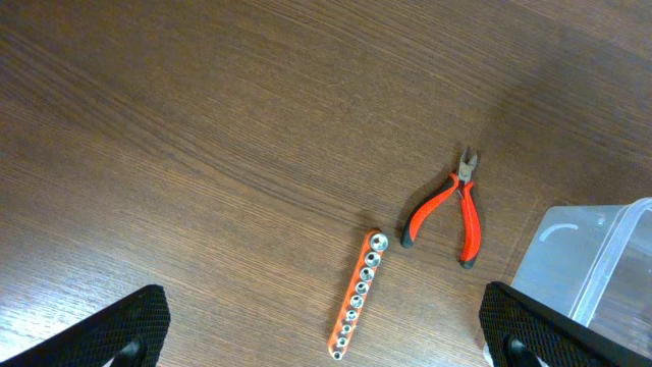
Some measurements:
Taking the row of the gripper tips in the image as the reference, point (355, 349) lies below it.
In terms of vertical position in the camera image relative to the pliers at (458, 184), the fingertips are further down.
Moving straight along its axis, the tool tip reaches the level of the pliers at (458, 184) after 0.21 metres.
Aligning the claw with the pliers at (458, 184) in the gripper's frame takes 0.13 metres right and 0.07 metres down.
